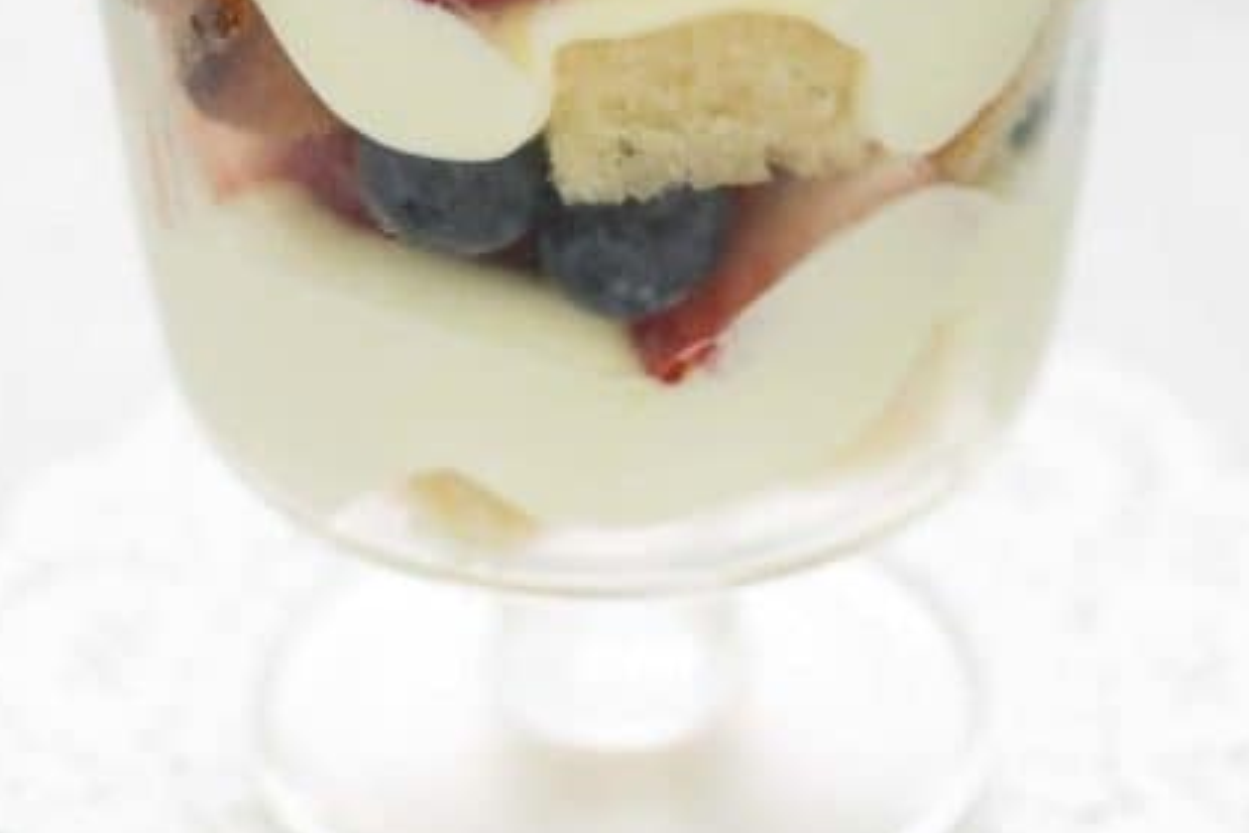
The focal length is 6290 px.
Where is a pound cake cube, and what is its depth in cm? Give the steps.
Location: (703, 108)
Edges: (548, 126), (860, 90)
Size in pixels = sqrt((860 - 548)^2 + (126 - 90)^2) = 314 px
True size ≈ 2.3 cm
Depth = focal length * true size / size in pixels = 6290 * 2.3 / 314 = 46.1 cm
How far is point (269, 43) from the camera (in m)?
0.474
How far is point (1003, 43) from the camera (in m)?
0.481
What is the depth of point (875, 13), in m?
0.465
